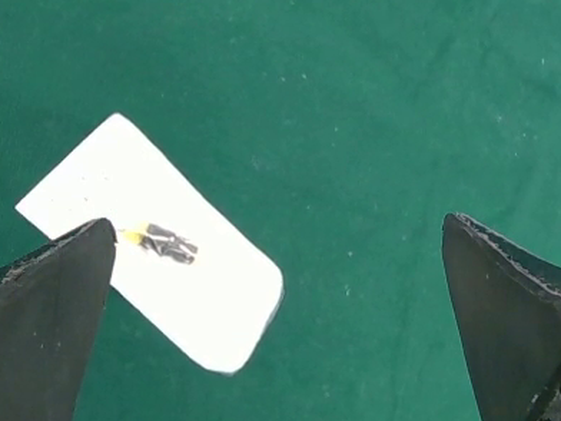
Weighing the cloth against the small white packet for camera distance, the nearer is the small white packet.
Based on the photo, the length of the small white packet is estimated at 11.6 cm.
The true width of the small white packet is 5.1 cm.
